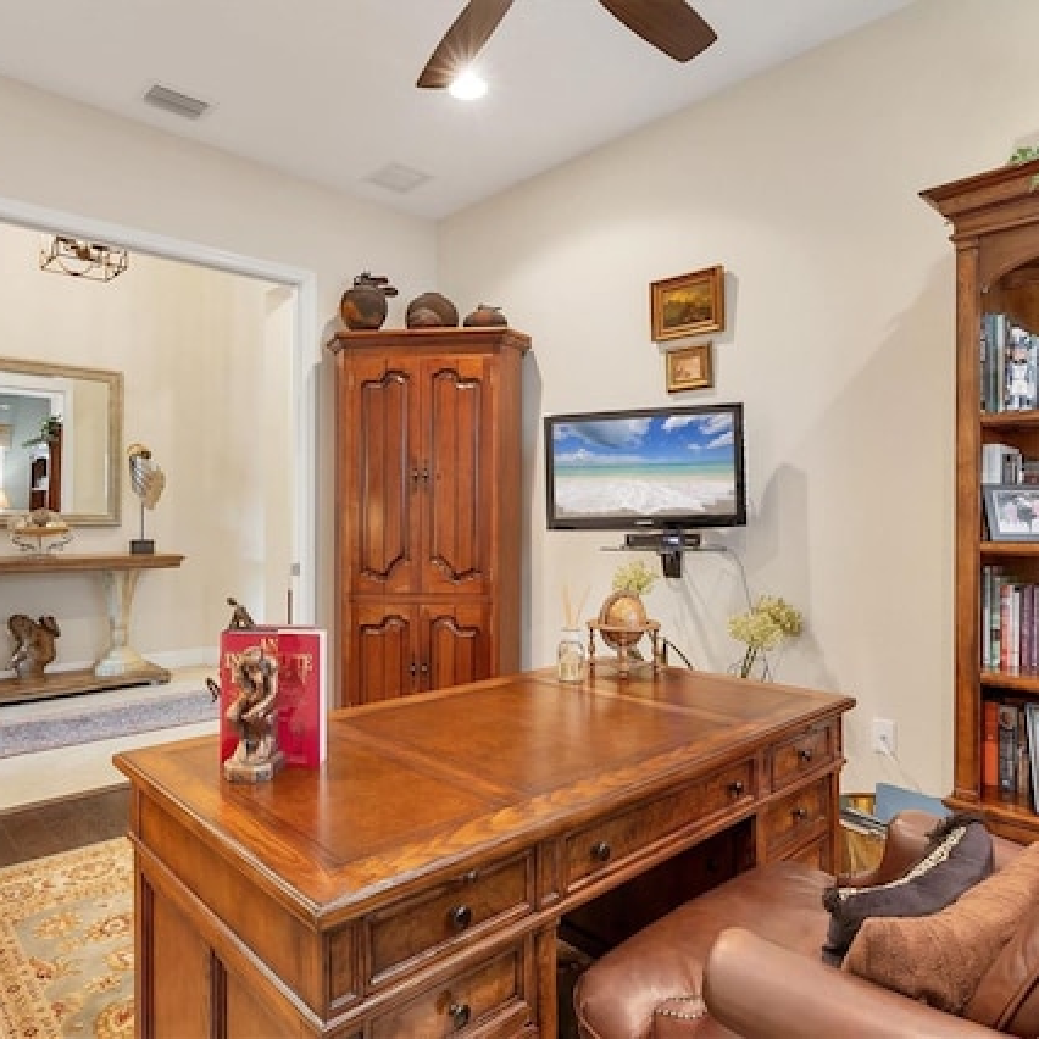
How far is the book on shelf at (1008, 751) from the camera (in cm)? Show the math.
Opposite edges: (1005, 701), (1004, 802)
Actual size ≈ 29.5 cm
Size in the image = √((1005 − 1004)² + (802 − 701)²) = 101 px
Focal length ≈ 760 px
Distance from the camera = focal length × actual size ÷ size in the image = 760 × 29.5 ÷ 101 = 222.0 cm
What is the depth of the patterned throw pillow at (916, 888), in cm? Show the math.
Opposite edges: (826, 936), (992, 836)
Actual size ≈ 28.0 cm
Size in the image = √((992 − 826)² + (936 − 836)²) = 194 px
Distance from the camera = focal length × actual size ÷ size in the image = 760 × 28.0 ÷ 194 = 109.7 cm
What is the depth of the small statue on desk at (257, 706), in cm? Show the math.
Opposite edges: (258, 647), (253, 783)
Actual size ≈ 24.0 cm
Size in the image = √((258 − 253)² + (783 − 647)²) = 136 px
Distance from the camera = focal length × actual size ÷ size in the image = 760 × 24.0 ÷ 136 = 134.1 cm
